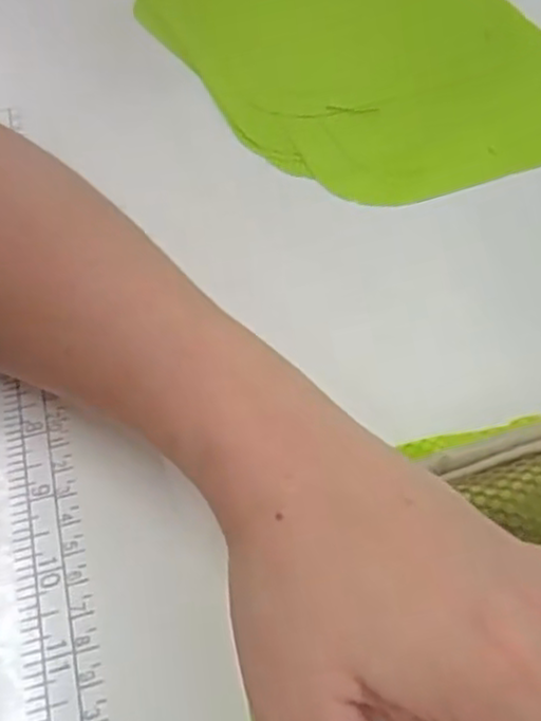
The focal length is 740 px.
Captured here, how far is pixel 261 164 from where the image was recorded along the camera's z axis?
1.208 feet

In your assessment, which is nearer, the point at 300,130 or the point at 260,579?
the point at 260,579

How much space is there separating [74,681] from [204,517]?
0.205ft

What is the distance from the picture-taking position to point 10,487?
0.873ft

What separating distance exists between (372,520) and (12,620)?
0.408 feet

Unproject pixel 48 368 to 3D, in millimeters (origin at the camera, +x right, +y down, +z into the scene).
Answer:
(-74, 2, 244)

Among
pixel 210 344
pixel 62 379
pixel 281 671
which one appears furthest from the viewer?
pixel 62 379

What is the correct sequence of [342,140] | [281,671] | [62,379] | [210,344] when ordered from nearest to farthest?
[281,671] → [210,344] → [62,379] → [342,140]

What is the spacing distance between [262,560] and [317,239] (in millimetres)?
215

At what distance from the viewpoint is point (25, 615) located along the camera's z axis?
0.791ft

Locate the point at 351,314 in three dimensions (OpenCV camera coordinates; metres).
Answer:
(0.043, -0.026, 0.402)

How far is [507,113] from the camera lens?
0.39 meters

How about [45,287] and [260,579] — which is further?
[45,287]

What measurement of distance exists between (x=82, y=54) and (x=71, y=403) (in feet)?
0.86

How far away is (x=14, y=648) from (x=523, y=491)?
164 mm

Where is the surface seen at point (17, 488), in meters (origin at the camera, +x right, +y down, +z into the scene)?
(-0.089, 0.044, 0.265)

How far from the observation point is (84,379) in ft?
0.75

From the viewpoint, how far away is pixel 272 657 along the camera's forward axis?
17.3 centimetres

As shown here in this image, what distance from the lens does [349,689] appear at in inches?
6.62

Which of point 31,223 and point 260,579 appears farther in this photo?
point 31,223

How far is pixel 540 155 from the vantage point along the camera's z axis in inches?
14.29

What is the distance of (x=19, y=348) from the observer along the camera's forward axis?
251 millimetres

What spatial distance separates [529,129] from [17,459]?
29.7cm
